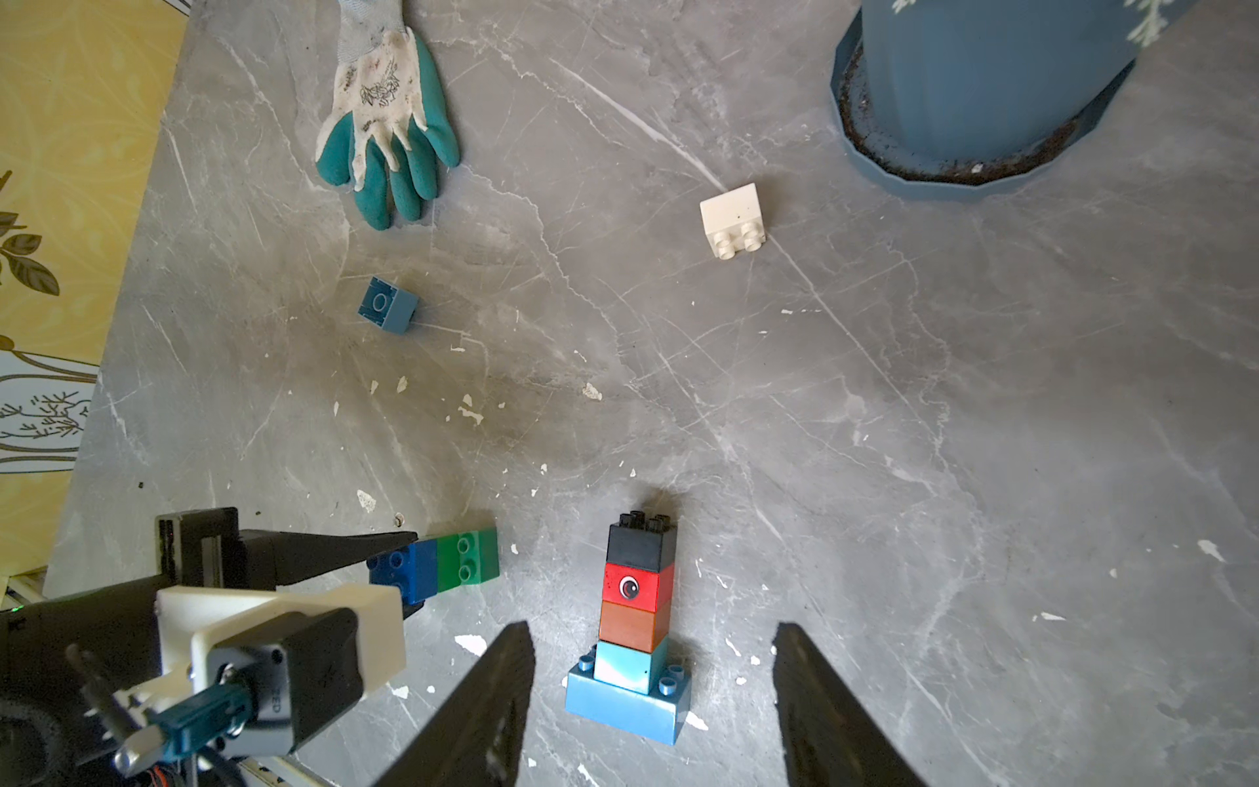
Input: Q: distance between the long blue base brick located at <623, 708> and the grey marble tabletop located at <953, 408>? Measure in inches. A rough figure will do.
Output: That's roughly 9 in.
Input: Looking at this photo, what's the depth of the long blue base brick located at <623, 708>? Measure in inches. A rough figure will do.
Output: 9 in or so.
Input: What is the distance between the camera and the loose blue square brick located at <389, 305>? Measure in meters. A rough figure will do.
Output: I'd estimate 0.34 m.
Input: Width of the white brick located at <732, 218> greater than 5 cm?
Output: no
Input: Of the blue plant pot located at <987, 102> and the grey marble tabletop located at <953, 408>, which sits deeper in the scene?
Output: The grey marble tabletop sits farther back.
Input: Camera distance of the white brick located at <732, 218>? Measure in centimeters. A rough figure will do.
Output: I'd estimate 25 cm.
